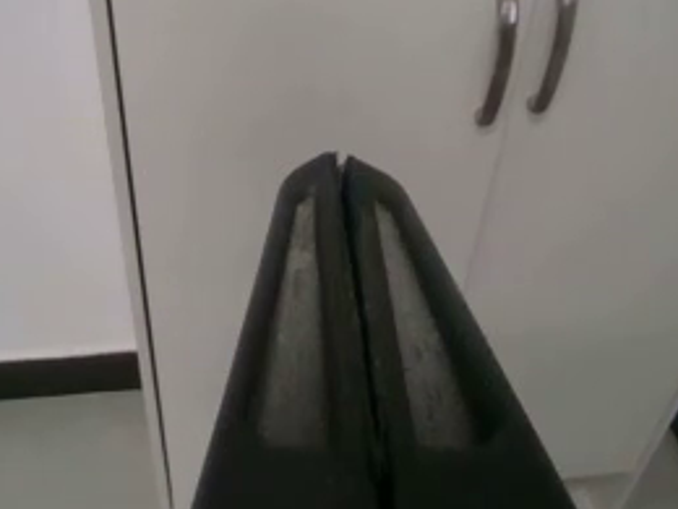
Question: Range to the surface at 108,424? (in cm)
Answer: Its depth is about 114.1 centimetres.

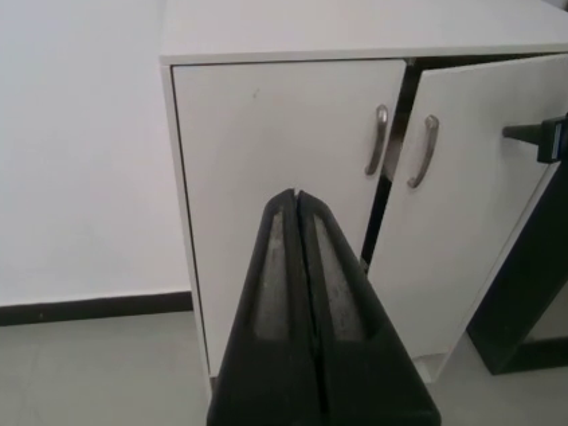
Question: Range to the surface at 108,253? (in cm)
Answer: Its depth is about 100.7 centimetres.

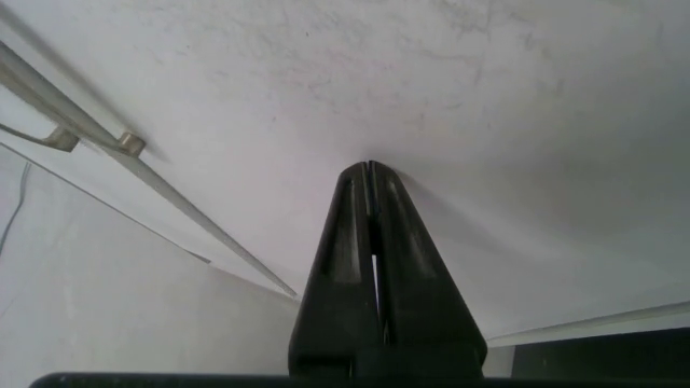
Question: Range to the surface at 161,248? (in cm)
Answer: Its depth is about 92.5 centimetres.

